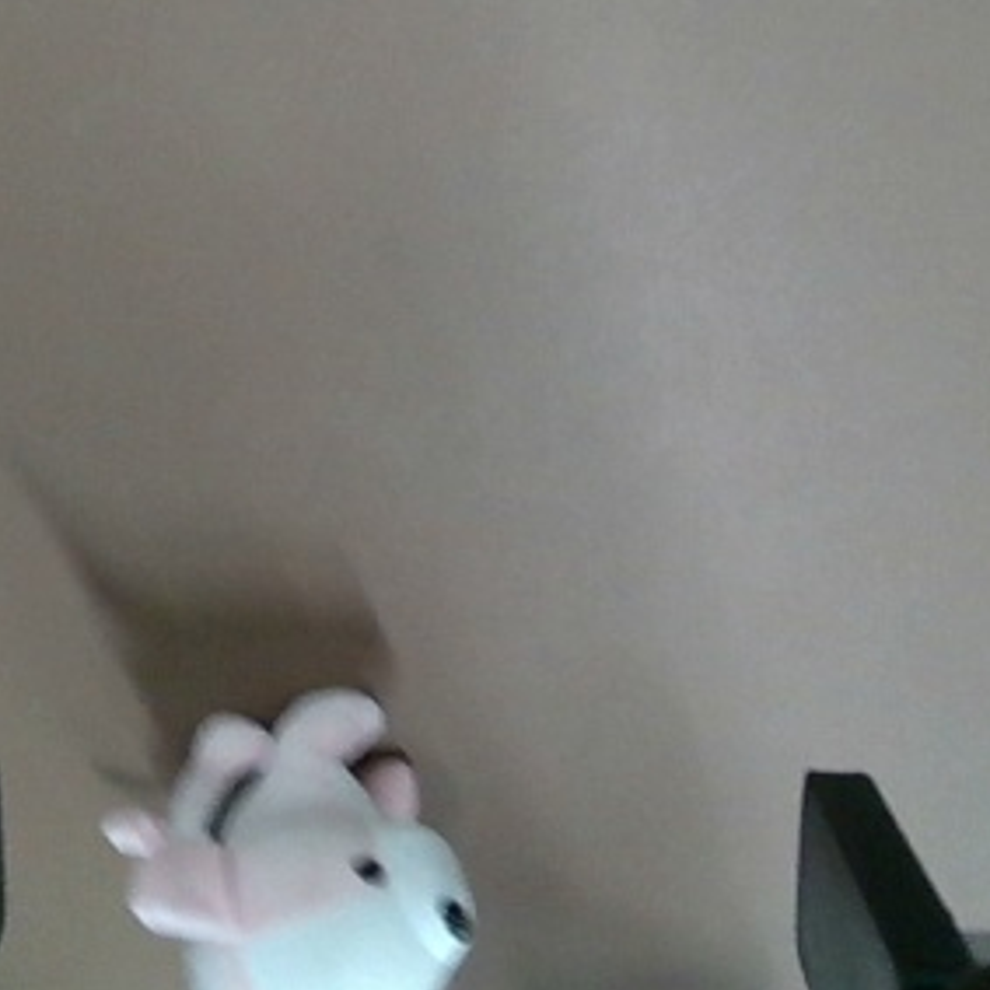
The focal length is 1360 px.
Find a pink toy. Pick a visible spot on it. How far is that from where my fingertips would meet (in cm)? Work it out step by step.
Where the fingertips would meet: pixel (400, 853), depth: about 16.4 cm
Pink toy: pixel (316, 904), depth: about 51.2 cm
Ahead = object depth - fingertip depth = 51.2 - 16.4 = 34.8 cm
Right of the fingertips: about -5.4 cm
Down from the fingertips: about 15.1 cm
Straight-line distance = sqrt(ahead^2 + right^2 + down^2) = sqrt(34.8^2 + (-5.4)^2 + 15.1^2) = 38.3 cm
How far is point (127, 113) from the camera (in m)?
0.495
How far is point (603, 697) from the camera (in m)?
0.639
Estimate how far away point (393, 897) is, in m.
0.512
